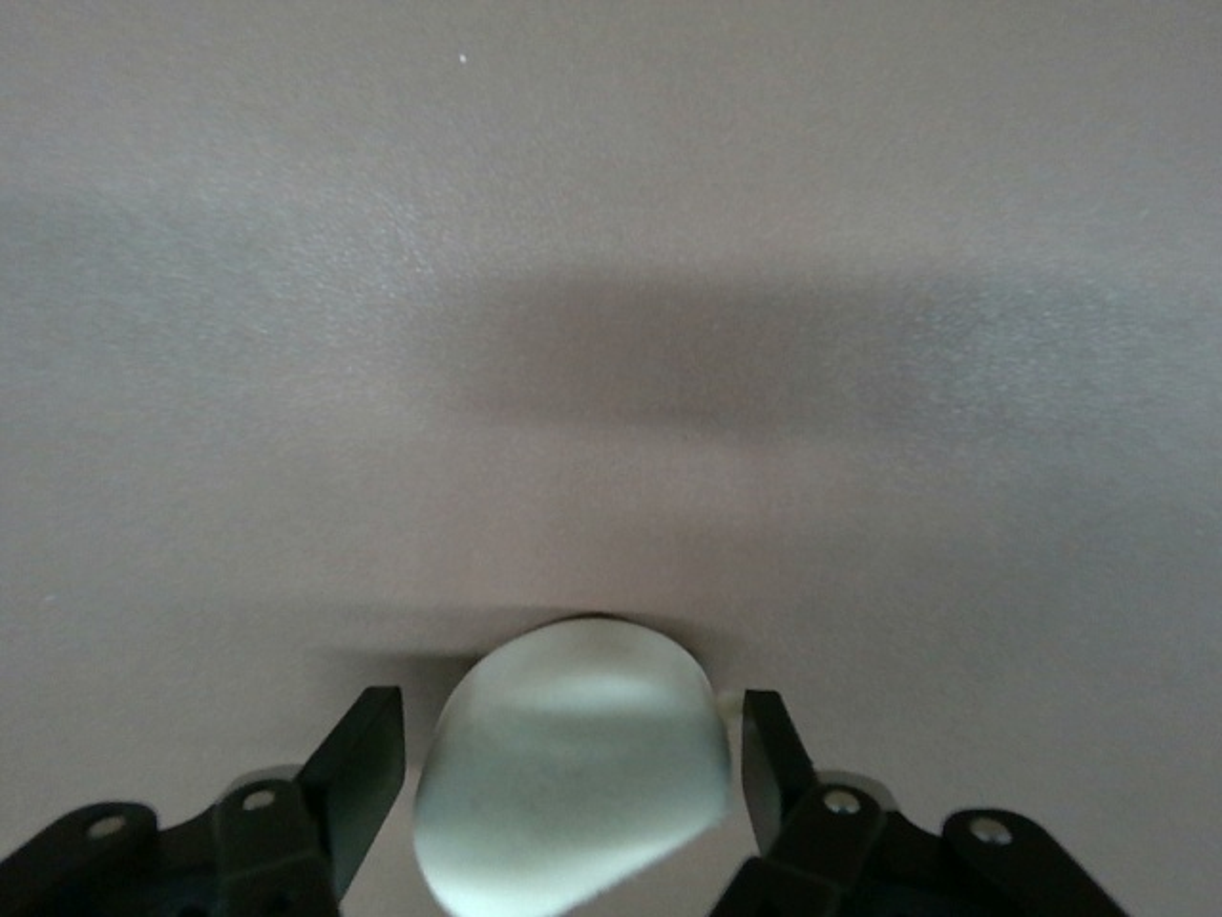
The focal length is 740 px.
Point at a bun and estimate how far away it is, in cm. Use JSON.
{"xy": [575, 770], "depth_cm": 13.2}
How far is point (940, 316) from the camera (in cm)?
14.2
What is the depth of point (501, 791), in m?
0.131
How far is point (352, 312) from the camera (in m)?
0.140
